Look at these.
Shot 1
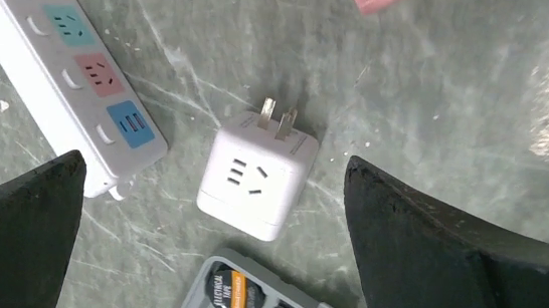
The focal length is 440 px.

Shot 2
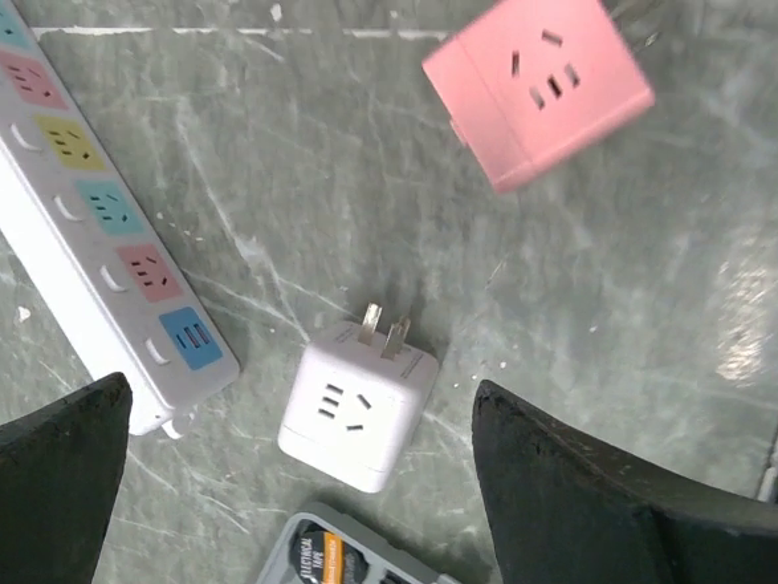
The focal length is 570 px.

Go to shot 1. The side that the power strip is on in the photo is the left.
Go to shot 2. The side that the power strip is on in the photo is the left.
